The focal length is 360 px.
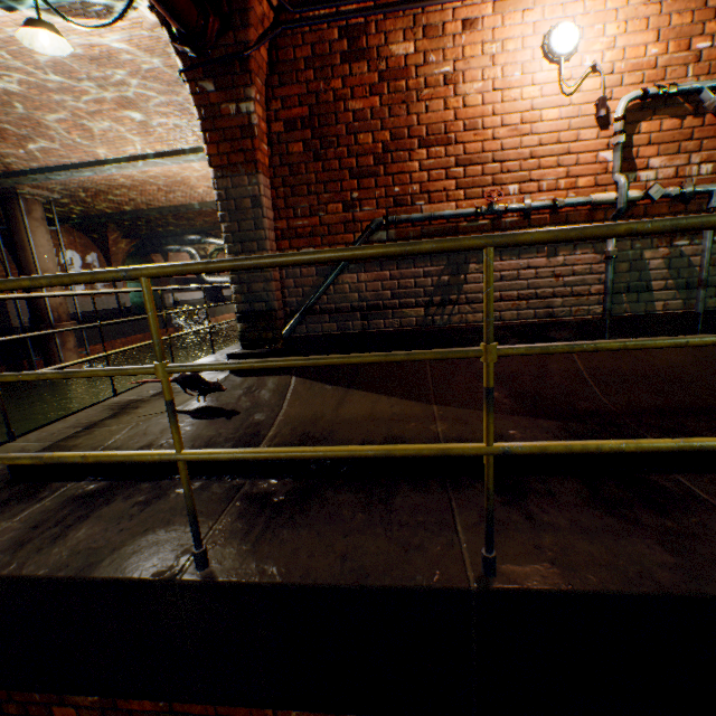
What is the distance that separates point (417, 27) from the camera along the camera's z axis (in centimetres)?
295

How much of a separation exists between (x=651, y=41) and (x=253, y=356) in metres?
4.16

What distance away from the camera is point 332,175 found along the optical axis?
3268 millimetres

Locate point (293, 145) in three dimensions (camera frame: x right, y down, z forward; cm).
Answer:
(-58, -192, 325)

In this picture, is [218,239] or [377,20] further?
[218,239]

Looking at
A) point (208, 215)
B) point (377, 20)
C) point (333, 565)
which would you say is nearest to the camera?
point (333, 565)

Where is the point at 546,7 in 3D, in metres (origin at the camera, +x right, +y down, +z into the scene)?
(1.49, -2.77, 2.82)

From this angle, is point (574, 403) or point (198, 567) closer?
point (198, 567)

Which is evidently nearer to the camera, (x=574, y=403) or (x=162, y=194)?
(x=574, y=403)

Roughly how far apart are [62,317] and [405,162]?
13.9 metres

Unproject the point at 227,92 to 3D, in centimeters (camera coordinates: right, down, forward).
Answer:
(-108, -221, 297)

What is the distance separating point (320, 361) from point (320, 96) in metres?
2.94

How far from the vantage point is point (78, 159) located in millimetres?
8414

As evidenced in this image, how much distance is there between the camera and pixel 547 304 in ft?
10.9

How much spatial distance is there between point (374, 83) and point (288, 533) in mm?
3510

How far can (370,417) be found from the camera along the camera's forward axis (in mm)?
2768

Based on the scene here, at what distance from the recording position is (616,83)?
288 cm

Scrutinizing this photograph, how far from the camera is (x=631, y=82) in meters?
2.87

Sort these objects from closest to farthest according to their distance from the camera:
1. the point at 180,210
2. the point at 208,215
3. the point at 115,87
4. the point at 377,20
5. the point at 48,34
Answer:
the point at 377,20
the point at 48,34
the point at 115,87
the point at 180,210
the point at 208,215

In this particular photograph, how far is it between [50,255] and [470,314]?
14.5 m

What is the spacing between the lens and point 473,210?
3.12 m

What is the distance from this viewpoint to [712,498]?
1796 mm

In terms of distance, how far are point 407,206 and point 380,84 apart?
1015mm
